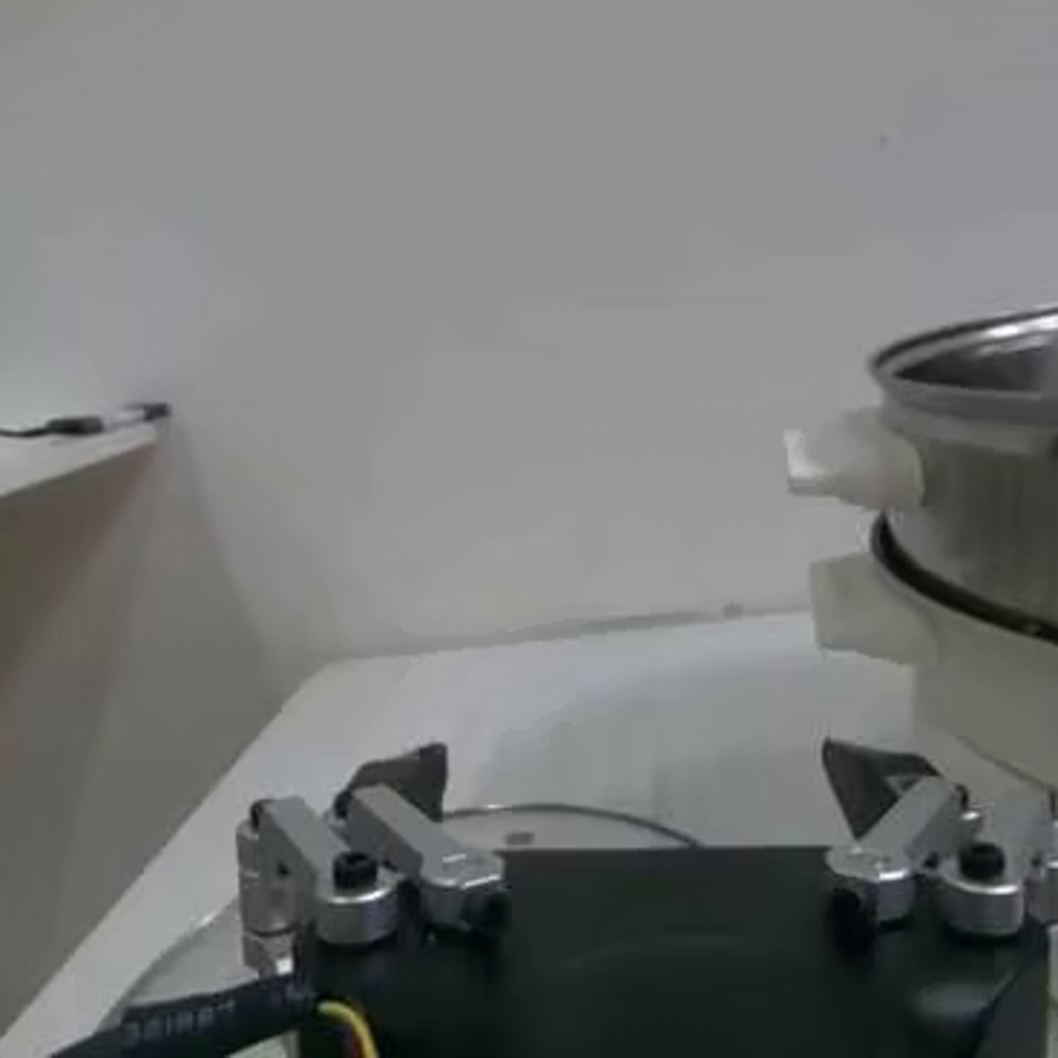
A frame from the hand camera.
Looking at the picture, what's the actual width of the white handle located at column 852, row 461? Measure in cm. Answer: 4.3 cm
